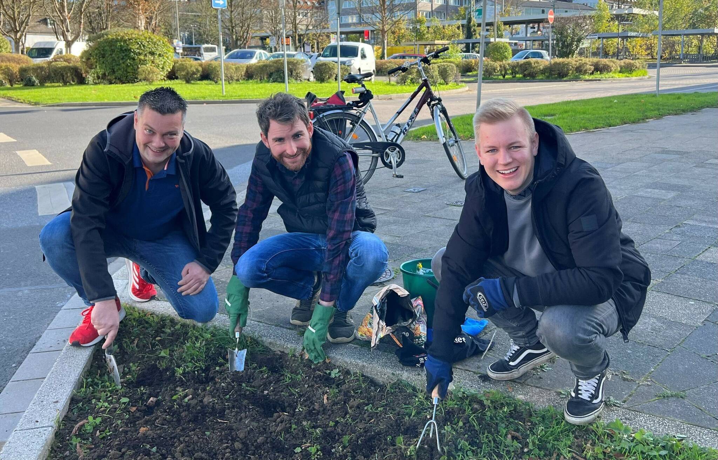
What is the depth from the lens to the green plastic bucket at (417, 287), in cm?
323.2
